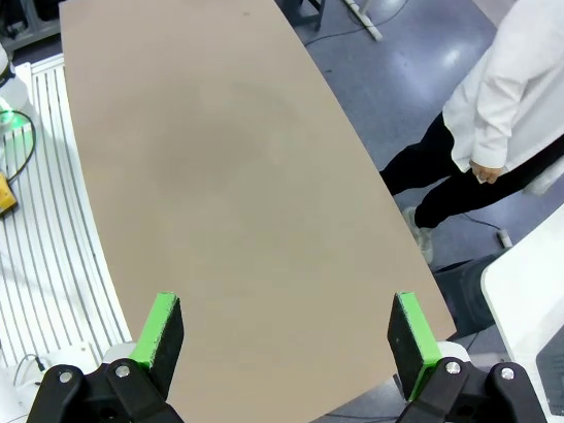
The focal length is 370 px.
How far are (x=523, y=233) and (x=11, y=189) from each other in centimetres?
251.4

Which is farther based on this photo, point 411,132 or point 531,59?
point 411,132

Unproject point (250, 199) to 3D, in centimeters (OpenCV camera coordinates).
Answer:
(-6.2, -2.3, 72.7)

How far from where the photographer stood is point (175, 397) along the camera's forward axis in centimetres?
56.9

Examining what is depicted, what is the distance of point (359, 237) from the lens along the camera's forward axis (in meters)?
0.75

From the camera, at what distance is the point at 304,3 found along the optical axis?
2.27 m

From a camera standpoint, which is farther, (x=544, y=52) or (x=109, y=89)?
(x=109, y=89)

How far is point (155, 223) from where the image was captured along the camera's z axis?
0.67 metres

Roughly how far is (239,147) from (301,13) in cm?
186.0

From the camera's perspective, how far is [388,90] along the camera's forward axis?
84.49 inches

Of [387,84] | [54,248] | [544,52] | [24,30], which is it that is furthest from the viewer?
[387,84]

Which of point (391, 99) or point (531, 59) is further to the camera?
point (391, 99)

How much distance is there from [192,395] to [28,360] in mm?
401

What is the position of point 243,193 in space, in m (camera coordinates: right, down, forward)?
(-0.075, -0.035, 0.729)

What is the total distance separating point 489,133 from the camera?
2.639 ft

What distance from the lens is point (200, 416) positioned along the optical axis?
565mm

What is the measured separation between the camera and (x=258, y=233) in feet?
2.32

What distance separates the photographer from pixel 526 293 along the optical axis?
79.7 centimetres

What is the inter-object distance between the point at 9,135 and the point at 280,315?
833 mm

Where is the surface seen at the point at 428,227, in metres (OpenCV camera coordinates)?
(0.700, 0.078, 1.696)

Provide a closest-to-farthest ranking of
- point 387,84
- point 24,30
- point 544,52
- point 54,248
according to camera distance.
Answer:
1. point 544,52
2. point 54,248
3. point 24,30
4. point 387,84

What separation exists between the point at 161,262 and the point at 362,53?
6.773 ft

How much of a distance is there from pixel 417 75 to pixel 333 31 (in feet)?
2.05
